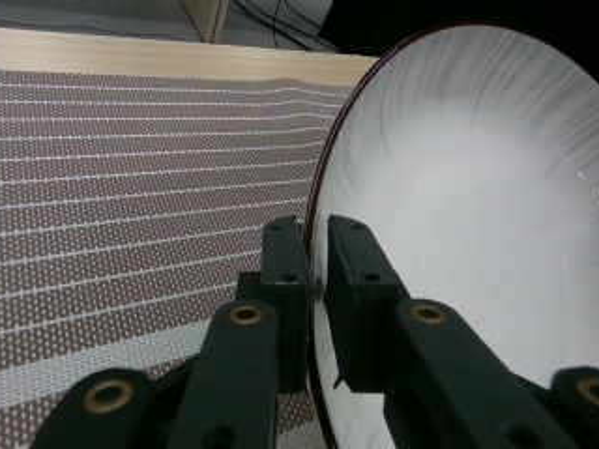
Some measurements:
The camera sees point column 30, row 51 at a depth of 21.1 centimetres.
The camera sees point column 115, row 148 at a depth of 18.9 centimetres.
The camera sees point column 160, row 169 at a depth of 19.1 centimetres.
